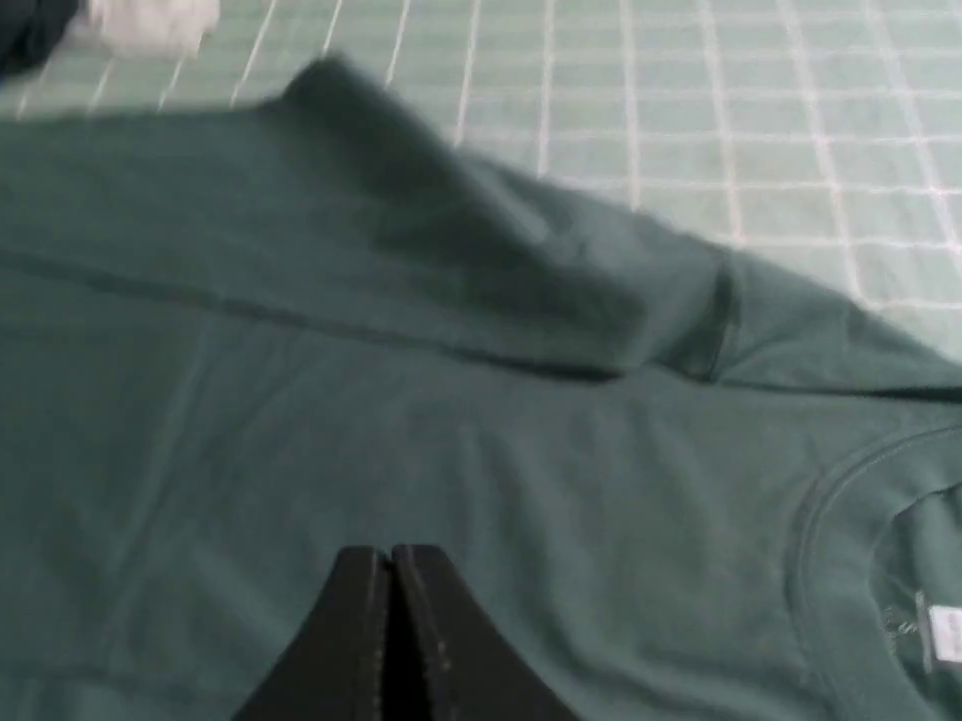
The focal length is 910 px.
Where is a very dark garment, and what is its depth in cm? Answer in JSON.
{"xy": [129, 356], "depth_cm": 45.7}
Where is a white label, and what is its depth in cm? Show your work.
Location: (954, 622)
Edge pixels: (955, 608), (955, 662)
Size in pixels = 662 − 608 = 54 px
True size ≈ 2.0 cm
Distance from the camera = focal length × true size / size in pixels = 910 × 2.0 / 54 = 33.7 cm
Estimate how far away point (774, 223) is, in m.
0.463
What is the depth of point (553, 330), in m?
0.418
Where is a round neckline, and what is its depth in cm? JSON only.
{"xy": [931, 462], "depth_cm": 36.6}
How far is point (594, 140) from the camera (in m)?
0.525
